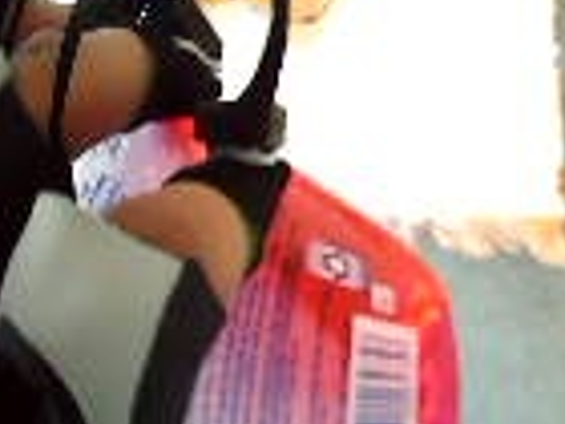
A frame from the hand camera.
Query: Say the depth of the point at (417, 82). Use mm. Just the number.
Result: 119
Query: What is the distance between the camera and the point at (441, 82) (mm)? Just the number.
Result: 110
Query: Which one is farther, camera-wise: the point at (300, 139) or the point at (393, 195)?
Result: point at (300, 139)
